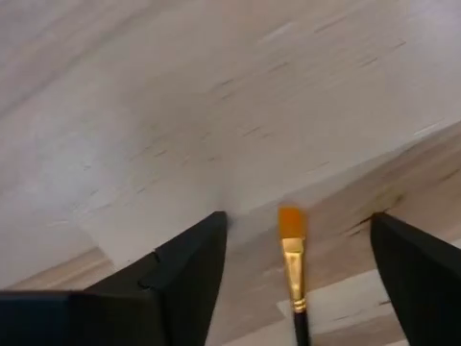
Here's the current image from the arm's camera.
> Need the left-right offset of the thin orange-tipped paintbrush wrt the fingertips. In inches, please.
0.1 inches left
